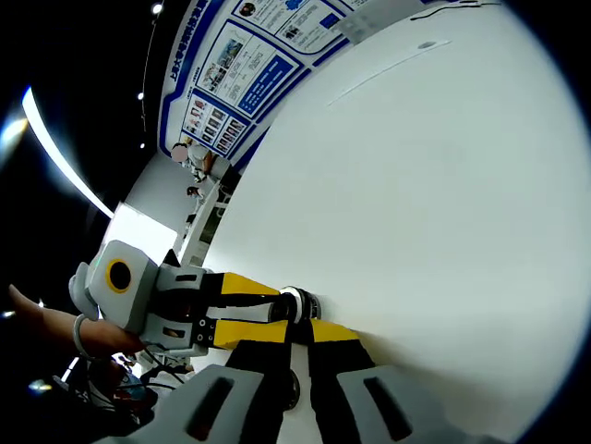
### Estimate depth: point (250, 314). A rough figure will do. Write numbers in words.
Thirteen centimetres

### How far does point (282, 216) sit from point (367, 141)? A rough figure will do. Write numbers in words.
Fourteen centimetres

### Looking at this photo, would you say point (451, 333) is nearer to the camera than point (321, 323)? Return a boolean.
True

### I'd like to know the distance between point (200, 217) and point (356, 268). A rough figure will do. Write numbers in words.
Two hundred seven centimetres

